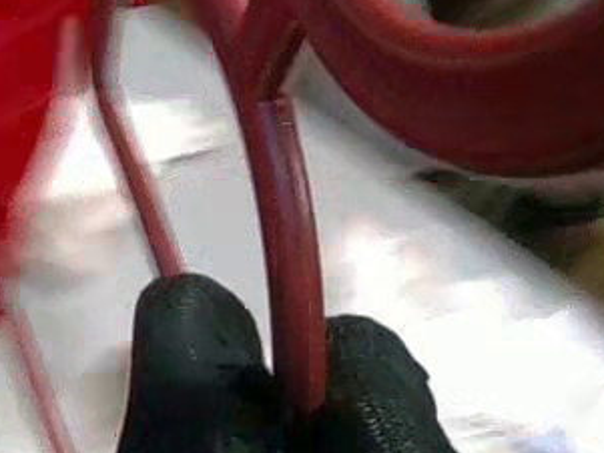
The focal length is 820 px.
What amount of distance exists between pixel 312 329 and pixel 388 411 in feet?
0.035

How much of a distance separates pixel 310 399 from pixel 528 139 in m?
0.032

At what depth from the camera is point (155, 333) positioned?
0.080 meters

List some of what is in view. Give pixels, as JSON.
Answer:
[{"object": "dark red wire hanger", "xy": [273, 137]}]

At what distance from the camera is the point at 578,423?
50.7 centimetres

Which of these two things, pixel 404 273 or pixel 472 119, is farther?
pixel 404 273

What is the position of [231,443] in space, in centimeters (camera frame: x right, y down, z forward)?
(-0.6, 1.7, 6.4)

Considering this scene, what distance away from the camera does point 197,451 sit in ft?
0.207

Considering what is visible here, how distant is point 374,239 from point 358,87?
52.5cm

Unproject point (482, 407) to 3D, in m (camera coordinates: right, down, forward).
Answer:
(0.101, 0.103, 0.472)

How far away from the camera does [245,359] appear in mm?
77

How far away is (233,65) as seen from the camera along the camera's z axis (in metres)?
0.075

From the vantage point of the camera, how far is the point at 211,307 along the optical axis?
84mm

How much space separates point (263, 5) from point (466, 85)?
0.021 metres

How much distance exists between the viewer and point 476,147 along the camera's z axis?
0.193ft

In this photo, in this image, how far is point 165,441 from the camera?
6.6 cm
